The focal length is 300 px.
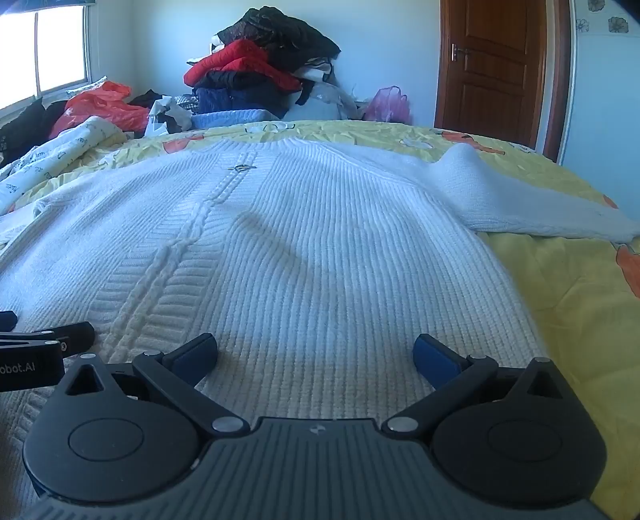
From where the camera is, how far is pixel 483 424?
51mm

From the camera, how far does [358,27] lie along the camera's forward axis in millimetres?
1620

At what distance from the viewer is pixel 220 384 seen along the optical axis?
0.408 ft

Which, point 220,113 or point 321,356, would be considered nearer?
point 321,356

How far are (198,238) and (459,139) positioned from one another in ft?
1.833

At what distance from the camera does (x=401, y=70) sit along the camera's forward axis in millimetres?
1769

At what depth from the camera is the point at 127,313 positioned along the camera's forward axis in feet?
0.521

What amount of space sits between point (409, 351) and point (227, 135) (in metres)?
0.562

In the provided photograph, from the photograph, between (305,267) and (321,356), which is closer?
(321,356)

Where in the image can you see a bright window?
[44, 48]

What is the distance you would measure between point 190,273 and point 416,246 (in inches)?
6.24

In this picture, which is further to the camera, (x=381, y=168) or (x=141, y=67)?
(x=141, y=67)

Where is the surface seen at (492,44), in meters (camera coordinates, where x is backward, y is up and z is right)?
(-1.439, 1.661, 1.310)

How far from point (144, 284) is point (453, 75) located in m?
2.359

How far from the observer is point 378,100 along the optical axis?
1.726 metres

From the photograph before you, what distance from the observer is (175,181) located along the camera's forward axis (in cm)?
33.3

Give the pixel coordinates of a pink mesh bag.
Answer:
(388, 104)

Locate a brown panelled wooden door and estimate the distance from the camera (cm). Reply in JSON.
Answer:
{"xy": [492, 60], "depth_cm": 152.6}

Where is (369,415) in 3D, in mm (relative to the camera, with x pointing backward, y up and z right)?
(-112, -61, 22)

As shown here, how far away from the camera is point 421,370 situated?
4.90 inches
